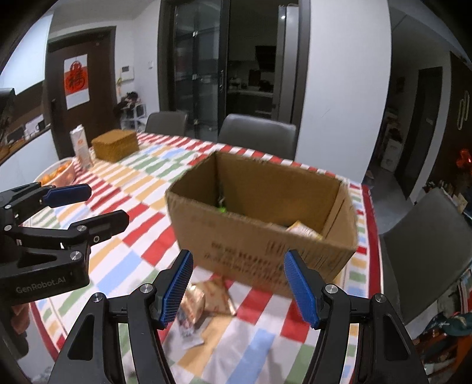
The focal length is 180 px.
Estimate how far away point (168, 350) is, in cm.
18.0
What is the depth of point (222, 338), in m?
0.205
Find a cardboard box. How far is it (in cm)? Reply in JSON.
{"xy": [243, 244], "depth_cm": 20.5}
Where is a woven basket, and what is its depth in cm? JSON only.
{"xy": [115, 144], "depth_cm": 59.4}
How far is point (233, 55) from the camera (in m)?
2.833
